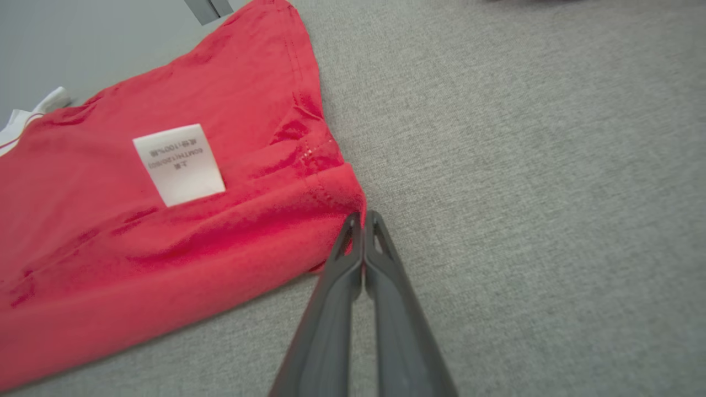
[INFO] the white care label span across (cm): 2.8
